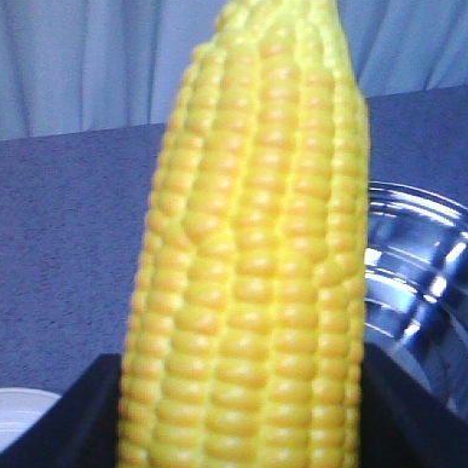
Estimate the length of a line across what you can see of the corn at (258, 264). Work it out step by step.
Actual span ≈ 3.8 cm
Endpoints: (141, 260), (362, 268)
Apparent span = √((362 - 141)² + (268 - 260)²) = 221 px
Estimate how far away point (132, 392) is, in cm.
9.9
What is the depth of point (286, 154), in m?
0.098
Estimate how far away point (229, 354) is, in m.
0.092
